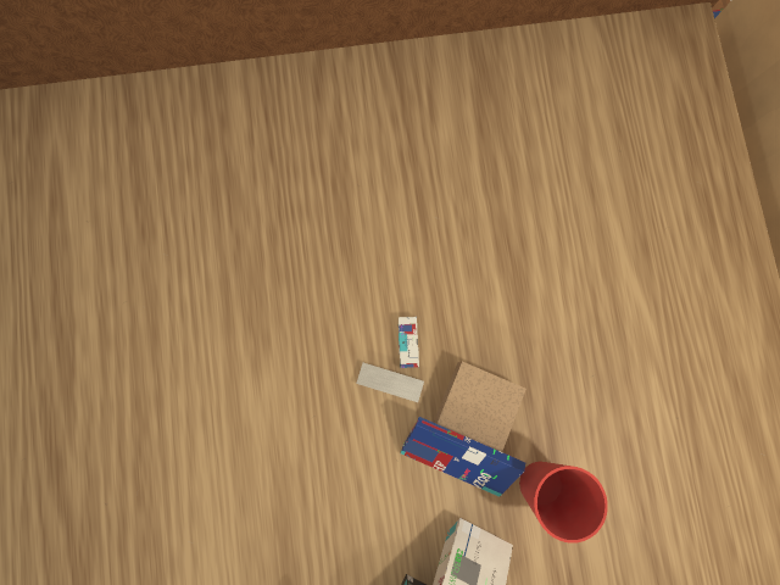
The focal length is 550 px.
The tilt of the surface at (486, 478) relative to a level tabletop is 54°.
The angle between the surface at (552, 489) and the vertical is 89°.
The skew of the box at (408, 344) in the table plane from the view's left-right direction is 88°.
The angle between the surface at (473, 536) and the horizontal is 40°.
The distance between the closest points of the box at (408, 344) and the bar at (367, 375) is 7 millimetres.
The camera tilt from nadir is 9°.
